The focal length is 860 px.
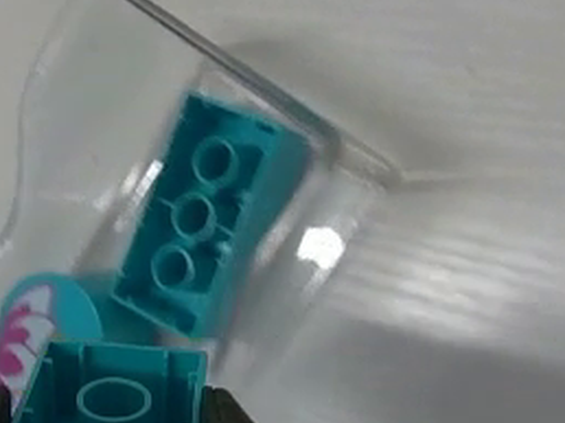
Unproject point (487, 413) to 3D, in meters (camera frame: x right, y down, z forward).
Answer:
(0.053, 0.053, 0.233)

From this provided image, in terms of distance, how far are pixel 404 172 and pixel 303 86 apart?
0.04 m

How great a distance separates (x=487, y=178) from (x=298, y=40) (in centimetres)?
6.7

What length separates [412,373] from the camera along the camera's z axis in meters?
0.24

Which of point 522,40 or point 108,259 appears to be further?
point 108,259

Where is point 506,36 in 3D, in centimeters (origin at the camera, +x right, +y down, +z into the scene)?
(5.6, -4.4, 23.8)

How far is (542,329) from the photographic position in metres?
0.23

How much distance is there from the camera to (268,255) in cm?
25.7

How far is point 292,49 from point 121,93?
0.193 feet

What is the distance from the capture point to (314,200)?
254 mm

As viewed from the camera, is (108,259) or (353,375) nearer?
(353,375)

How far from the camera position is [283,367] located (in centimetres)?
25.3

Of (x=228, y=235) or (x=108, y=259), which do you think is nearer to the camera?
(x=228, y=235)

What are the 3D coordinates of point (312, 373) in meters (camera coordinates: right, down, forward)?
(0.008, 0.047, 0.250)

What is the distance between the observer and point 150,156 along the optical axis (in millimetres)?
274

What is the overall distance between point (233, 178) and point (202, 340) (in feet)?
0.18

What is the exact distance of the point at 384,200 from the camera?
0.809 ft

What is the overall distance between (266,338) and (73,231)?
0.08m

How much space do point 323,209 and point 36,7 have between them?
0.413 ft

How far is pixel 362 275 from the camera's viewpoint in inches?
9.72

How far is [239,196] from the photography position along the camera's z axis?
0.24 m
